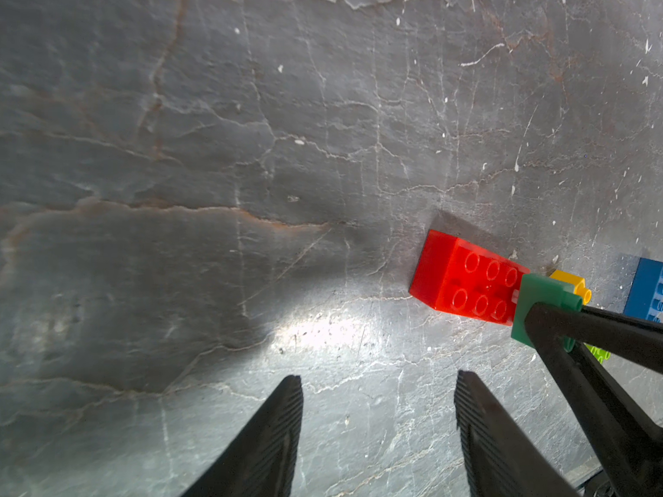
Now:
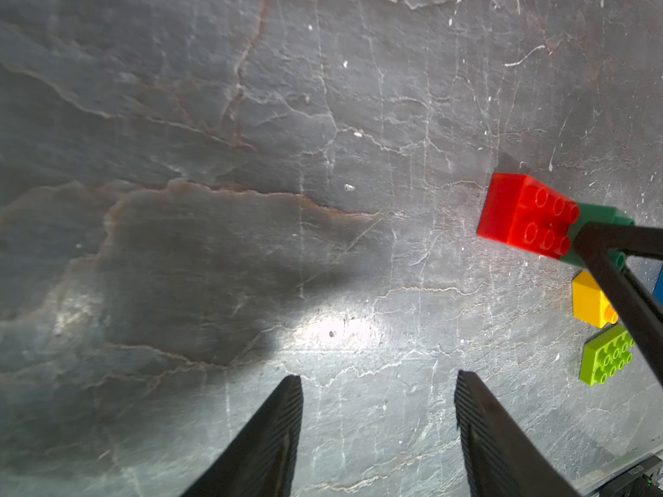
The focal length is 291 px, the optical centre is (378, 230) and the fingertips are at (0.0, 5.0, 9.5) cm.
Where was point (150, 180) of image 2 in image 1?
[55, 201]
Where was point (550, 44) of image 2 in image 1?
[509, 42]
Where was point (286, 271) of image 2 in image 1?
[224, 290]
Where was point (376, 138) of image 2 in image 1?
[320, 145]
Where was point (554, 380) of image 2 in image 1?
[532, 381]
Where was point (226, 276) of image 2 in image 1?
[154, 298]
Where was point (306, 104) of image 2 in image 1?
[237, 112]
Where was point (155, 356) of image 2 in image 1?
[75, 389]
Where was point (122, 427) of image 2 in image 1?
[40, 467]
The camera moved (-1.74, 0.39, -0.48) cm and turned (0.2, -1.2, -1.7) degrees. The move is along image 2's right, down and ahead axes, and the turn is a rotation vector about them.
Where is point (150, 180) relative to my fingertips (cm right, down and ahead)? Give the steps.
In image 1: (55, 201)
Lens distortion: small
With the camera's turn undone = (55, 201) rotated by (-0.2, 1.2, 1.7) degrees = (69, 193)
Parallax in x = 69 - 150 = -81 px
Pixels from centre = 69 - 378 = -309 px
Depth = (focal length * move right - pixels from centre * move ahead) / parallax = (291 * (-1.74) - (-309) * (-0.48)) / (-81) = (-506.34 - 148.32) / (-81) = -654.66 / (-81) = 8.1 cm
Right of the camera = (x - centre x) * depth / focal length = (150 - 378) * 8.1 / 291 = -6.3 cm
Down from the camera = (y - centre y) * depth / focal length = (180 - 230) * 8.1 / 291 = -1.4 cm
From the fingertips = (right, down, depth) - fingertips = (-6.3, -1.4, 8.1) - (0.0, 5.0, 9.5) = (-6.3, -6.4, -1.4) cm
Between the fingers? no
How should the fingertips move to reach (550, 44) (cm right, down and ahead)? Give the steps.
In image 1: (509, 42)
Lens distortion: small
With the camera's turn undone = (509, 42) rotated by (-0.2, 1.2, 1.7) degrees = (522, 46)
Parallax in x = 522 - 550 = -28 px
Pixels from centre = 522 - 378 = 144 px
Depth = (focal length * move right - pixels from centre * move ahead) / parallax = (291 * (-1.74) - 144 * (-0.48)) / (-28) = (-506.34 - (-69.12)) / (-28) = -437.22 / (-28) = 15.6 cm
Right of the camera ≈ 9.2 cm
Down from the camera ≈ -9.4 cm
From the fingertips = (right, down, depth) - fingertips = (9.2, -9.4, 15.6) - (0.0, 5.0, 9.5) = (9.2, -14.4, 6.1) cm
Between the fingers? no
